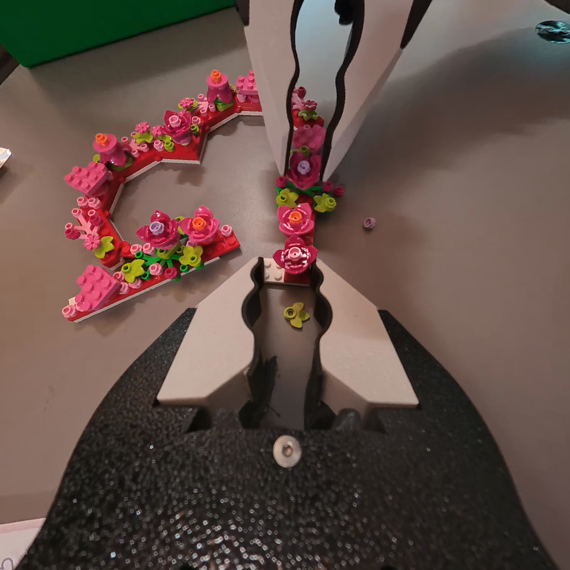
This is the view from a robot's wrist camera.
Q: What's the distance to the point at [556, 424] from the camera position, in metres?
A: about 0.123 m
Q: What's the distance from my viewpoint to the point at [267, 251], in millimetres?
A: about 163 mm
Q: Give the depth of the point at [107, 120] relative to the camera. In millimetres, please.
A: about 210 mm
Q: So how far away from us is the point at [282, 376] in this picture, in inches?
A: about 5.4 in
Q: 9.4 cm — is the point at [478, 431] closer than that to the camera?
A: yes
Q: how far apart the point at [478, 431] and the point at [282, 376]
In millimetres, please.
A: about 94 mm
